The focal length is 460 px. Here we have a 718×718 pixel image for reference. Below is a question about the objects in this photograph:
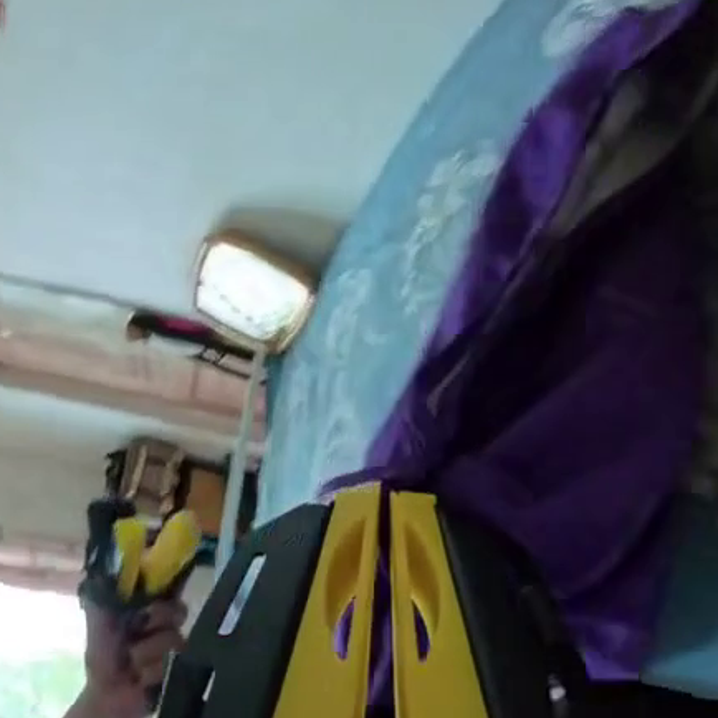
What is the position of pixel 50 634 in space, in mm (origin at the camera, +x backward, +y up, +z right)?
(-2576, -1830, -2362)

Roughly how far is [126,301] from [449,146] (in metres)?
1.33

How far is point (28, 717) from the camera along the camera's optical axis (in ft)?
7.25

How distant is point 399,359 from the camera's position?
0.68m

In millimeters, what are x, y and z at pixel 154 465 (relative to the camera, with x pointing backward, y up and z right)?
(-2584, -576, -1229)

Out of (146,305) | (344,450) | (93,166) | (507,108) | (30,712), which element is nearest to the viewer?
(507,108)

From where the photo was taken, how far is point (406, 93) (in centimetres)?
96.9

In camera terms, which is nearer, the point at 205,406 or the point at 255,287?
the point at 255,287

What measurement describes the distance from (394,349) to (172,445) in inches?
92.84

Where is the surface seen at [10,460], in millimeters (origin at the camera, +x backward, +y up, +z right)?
(-2891, -563, -2617)

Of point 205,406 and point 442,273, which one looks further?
point 205,406

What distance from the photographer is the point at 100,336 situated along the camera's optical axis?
189.4 cm

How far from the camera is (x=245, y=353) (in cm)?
175.2

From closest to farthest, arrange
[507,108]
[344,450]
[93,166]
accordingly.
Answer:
[507,108] → [344,450] → [93,166]

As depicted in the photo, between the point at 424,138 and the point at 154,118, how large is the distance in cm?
64.7

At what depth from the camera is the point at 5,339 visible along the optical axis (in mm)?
1957

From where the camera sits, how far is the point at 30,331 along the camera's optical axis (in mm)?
1879

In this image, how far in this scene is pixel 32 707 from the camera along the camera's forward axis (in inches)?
88.97

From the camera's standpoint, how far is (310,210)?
1270mm

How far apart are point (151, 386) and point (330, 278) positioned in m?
1.50

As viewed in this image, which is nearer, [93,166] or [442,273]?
[442,273]

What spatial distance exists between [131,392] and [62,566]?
147.1cm

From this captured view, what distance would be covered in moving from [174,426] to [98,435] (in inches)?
26.42
